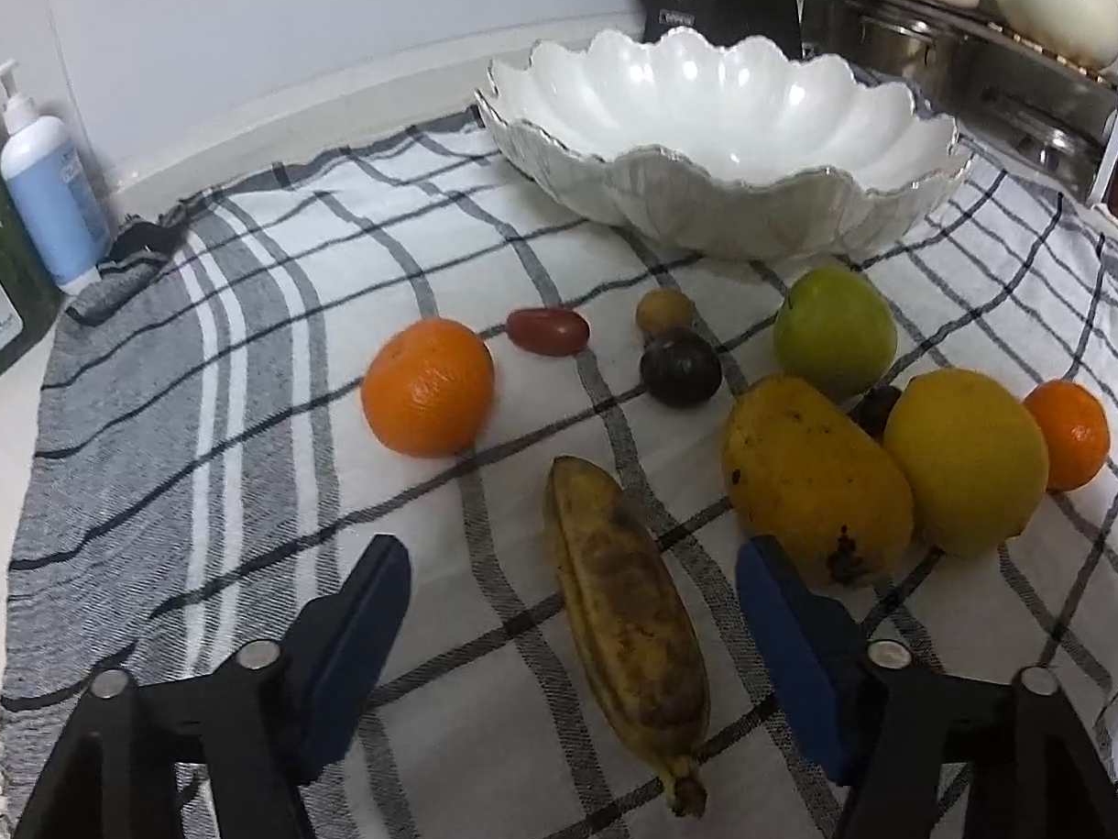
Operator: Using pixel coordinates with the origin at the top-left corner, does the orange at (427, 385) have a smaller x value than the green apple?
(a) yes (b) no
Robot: (a)
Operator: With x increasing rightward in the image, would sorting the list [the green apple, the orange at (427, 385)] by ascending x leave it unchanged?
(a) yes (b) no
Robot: (b)
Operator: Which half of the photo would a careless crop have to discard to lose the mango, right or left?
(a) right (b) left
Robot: (a)
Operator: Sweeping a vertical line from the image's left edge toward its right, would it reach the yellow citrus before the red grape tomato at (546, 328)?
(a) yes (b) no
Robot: (b)
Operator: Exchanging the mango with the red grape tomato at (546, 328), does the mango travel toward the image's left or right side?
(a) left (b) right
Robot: (a)
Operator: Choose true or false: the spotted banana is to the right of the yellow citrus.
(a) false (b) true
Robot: (a)
